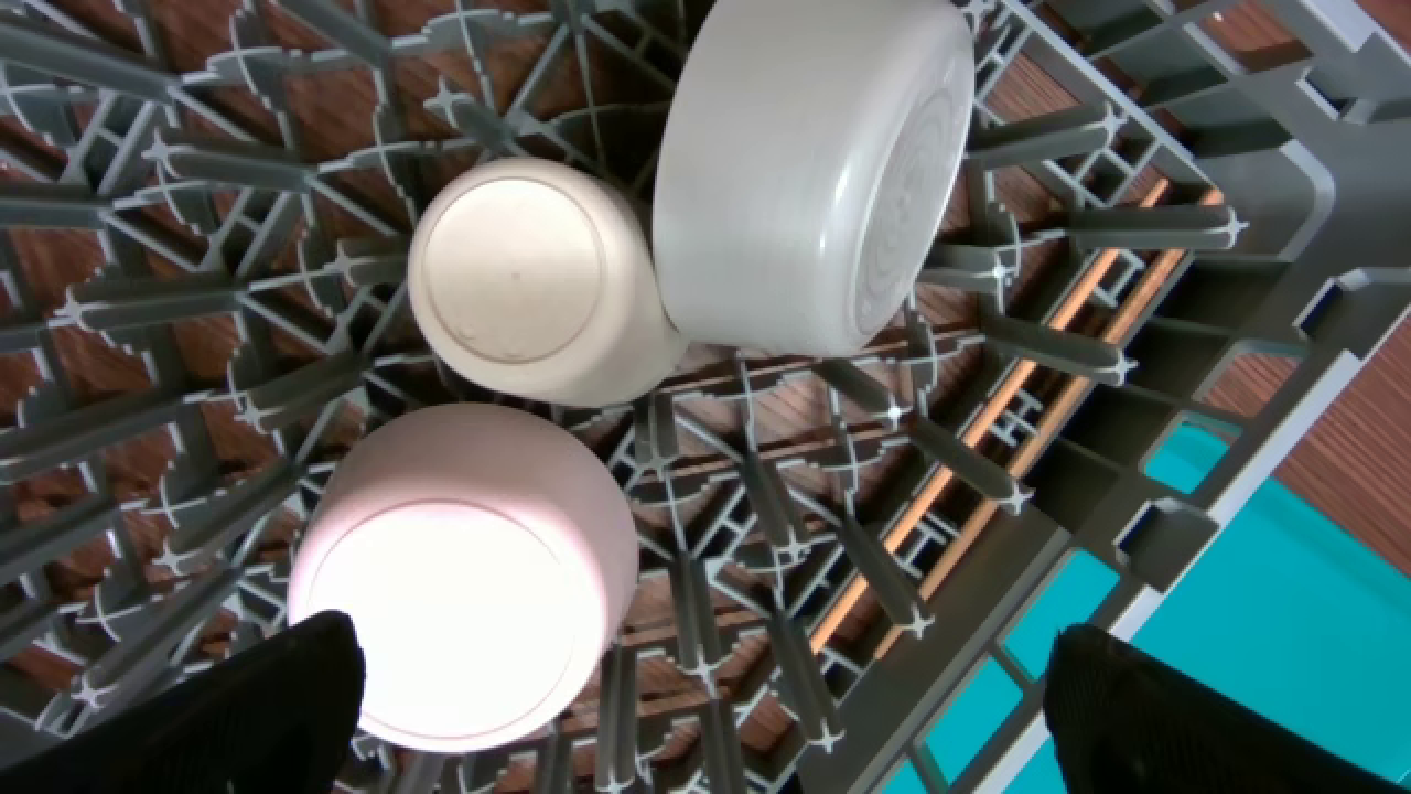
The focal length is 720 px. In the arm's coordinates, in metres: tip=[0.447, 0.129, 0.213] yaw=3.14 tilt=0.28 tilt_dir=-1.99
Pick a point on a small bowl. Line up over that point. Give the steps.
Small bowl: pixel (532, 276)
Going straight down, the gripper lands at: (650, 386)
Gap right in the picture ≈ -0.032 m
Gap up in the picture ≈ 0.046 m
Picture right, in the arm's axes = (cos(yaw), sin(yaw)) = (cos(3.14), sin(3.14)) = (-1.000, 0.002)
Picture up, in the arm's axes = (-sin(yaw), cos(yaw)) = (-0.002, -1.000)
Move = gap right × picture right + gap up × picture up = -0.032 × (-1.000, 0.002) + 0.046 × (-0.002, -1.000) = (0.032, -0.046) m
Target = tip + move = (0.447, 0.129) + (0.032, -0.046) = (0.479, 0.083) m
Distance to move = √(0.032² + (-0.046)²) = 0.056 m
Lined up before the move (within 0.02 m)? 0.056 ≥ 0.02, so no
